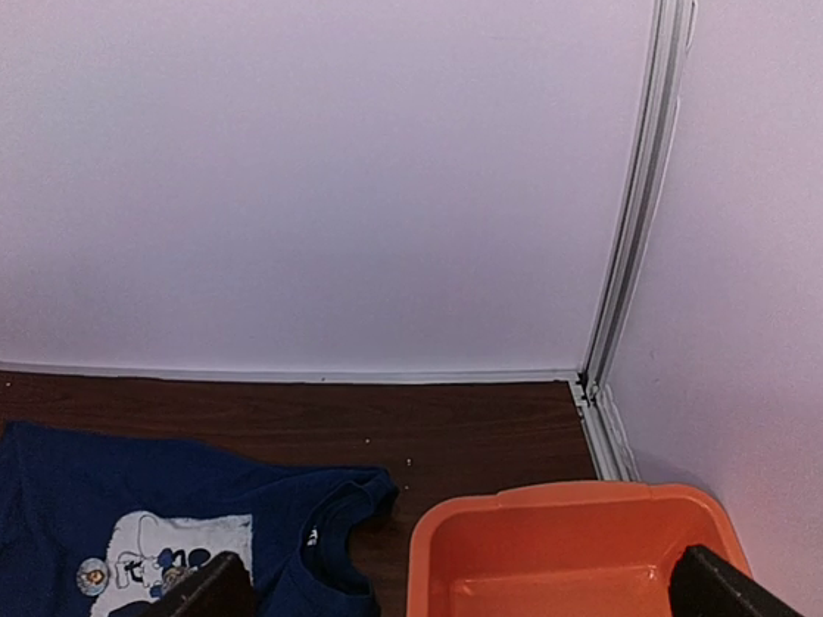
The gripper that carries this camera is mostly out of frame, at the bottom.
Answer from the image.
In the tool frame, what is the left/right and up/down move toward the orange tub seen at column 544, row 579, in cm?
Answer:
Right: 8.5 centimeters / down: 32.1 centimeters
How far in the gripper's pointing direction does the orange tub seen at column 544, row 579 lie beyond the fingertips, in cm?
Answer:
~23.7 centimeters
